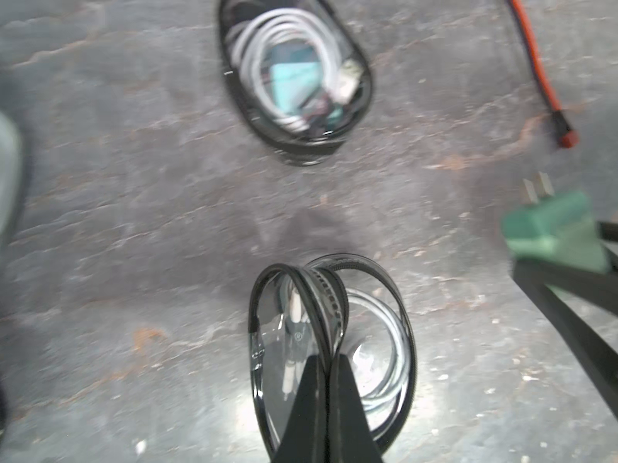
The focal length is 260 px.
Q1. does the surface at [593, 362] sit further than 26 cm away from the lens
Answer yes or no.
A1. No

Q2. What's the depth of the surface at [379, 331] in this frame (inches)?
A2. That's 7.2 in.

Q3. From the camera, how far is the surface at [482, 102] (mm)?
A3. I'd say 203 mm.

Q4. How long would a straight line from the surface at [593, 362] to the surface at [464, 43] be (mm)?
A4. 224 mm or so.

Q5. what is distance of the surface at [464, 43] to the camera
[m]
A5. That's 0.204 m.

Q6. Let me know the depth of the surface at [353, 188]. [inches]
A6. Maybe 7.3 in.

